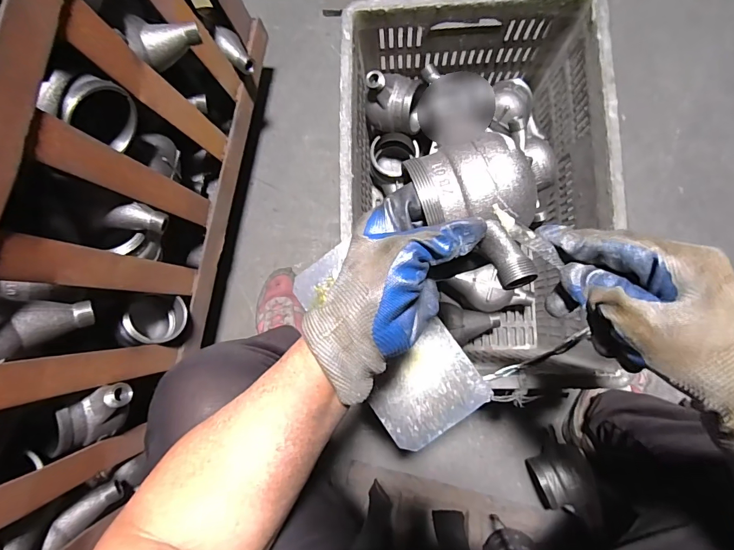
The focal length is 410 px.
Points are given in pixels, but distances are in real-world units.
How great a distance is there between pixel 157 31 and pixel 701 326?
0.539m

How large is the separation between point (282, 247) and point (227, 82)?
0.908 ft

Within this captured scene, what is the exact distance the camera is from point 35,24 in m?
0.308

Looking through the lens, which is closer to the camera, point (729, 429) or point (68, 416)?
point (729, 429)

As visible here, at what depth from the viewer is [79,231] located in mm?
433

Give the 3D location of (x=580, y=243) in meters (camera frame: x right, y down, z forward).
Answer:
(0.133, -0.019, 0.256)

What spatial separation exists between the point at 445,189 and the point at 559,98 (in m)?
0.441

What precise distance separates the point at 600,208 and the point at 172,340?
0.582m

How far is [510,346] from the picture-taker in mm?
708

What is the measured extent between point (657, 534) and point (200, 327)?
1.945 feet

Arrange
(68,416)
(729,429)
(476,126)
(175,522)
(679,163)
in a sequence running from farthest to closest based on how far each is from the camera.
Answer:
(679,163)
(476,126)
(68,416)
(175,522)
(729,429)

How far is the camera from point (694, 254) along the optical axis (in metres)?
0.218

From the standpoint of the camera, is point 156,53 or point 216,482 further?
point 156,53

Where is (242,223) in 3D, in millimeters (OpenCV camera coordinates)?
(-230, -95, 761)

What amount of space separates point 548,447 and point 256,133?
0.742 metres

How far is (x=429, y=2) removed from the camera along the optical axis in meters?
0.500

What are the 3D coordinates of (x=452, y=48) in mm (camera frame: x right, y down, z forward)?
(120, -316, 574)

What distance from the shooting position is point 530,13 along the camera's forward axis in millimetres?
515

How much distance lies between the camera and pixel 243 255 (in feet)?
2.481

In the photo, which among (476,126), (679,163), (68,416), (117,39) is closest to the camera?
(117,39)

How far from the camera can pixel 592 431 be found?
0.602 metres

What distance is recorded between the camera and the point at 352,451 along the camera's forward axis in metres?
0.704

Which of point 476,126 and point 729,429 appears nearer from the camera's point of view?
point 729,429
